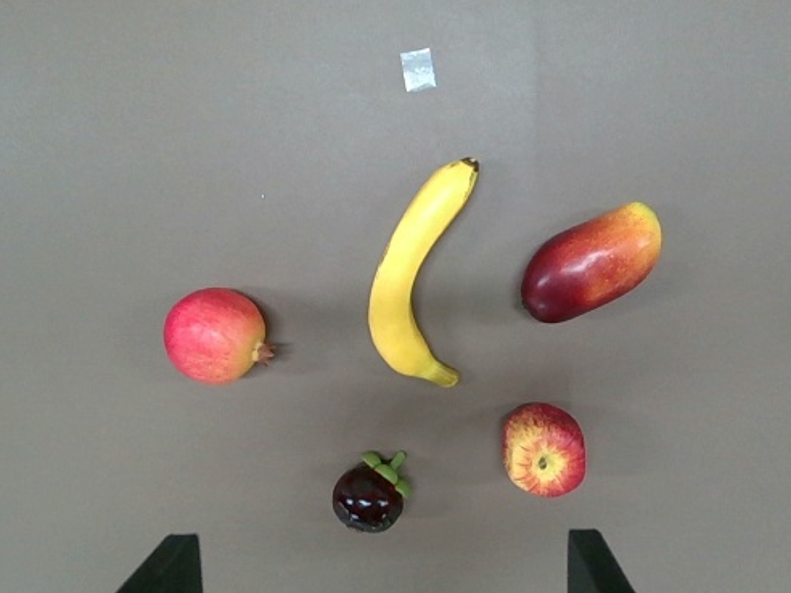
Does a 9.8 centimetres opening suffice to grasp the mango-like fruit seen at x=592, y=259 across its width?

Yes

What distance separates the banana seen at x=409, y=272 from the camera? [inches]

19.3 inches

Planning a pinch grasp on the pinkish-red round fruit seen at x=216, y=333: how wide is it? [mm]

78 millimetres

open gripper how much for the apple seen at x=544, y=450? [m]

0.066 metres

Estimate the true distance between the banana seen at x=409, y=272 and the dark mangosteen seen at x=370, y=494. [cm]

18.9 centimetres

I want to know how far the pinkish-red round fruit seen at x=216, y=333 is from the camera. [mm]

476 millimetres

